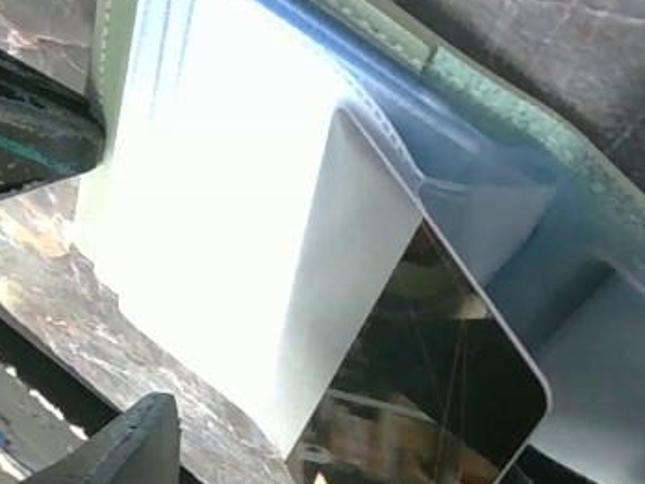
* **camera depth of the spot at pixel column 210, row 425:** 21.7 centimeters.
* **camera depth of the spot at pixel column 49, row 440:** 29.3 centimeters.
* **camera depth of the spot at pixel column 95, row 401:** 26.2 centimeters.
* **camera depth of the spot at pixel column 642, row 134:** 10.6 centimeters.
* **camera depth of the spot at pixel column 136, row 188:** 15.7 centimeters.
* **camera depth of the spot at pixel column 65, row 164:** 16.3 centimeters.
